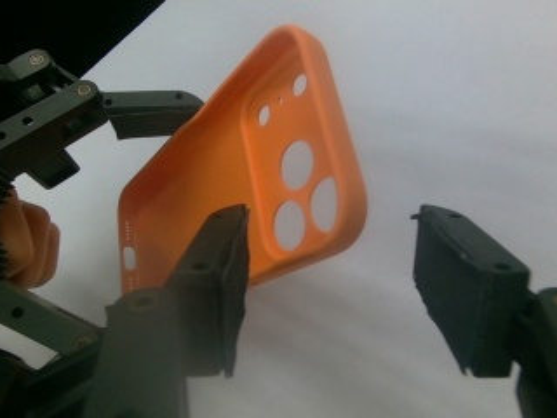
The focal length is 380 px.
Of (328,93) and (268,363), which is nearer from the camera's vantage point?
(328,93)

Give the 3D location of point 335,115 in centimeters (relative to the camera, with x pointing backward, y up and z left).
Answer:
(-10.6, 2.6, -1.6)

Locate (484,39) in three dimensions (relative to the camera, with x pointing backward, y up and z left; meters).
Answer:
(-0.269, 0.126, -0.152)

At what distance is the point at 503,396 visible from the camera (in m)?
0.159

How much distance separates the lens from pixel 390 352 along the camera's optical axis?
184 millimetres

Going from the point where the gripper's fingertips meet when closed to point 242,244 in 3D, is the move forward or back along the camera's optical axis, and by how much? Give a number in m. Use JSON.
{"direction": "back", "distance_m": 0.023}

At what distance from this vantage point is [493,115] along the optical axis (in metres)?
0.234

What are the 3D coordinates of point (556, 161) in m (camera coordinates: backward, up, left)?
(-0.205, 0.027, -0.157)

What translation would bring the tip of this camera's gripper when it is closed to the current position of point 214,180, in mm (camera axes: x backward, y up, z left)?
(-52, 19, 42)

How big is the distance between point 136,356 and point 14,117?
0.130m

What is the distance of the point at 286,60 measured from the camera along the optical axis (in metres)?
0.132

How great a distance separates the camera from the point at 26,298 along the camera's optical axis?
0.127 meters

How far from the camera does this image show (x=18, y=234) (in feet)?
0.522

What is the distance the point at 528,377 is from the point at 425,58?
267 millimetres

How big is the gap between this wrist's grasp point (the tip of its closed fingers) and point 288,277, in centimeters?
11.7

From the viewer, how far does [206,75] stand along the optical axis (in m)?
0.364

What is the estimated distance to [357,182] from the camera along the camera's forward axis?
99 millimetres

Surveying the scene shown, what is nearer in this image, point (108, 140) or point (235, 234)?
point (235, 234)

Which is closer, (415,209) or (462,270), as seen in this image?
(462,270)

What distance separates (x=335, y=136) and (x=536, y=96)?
20.2 centimetres

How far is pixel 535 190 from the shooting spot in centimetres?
20.0

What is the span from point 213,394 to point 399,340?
4.04 inches

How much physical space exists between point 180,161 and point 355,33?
219mm

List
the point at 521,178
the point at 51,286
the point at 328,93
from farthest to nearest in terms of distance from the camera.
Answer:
the point at 51,286
the point at 521,178
the point at 328,93

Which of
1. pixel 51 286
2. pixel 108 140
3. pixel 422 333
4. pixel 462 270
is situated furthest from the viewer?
pixel 108 140

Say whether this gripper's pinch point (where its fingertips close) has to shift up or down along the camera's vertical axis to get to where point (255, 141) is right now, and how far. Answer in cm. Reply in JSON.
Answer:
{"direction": "up", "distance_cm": 3.2}

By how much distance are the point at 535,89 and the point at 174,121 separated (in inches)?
8.80
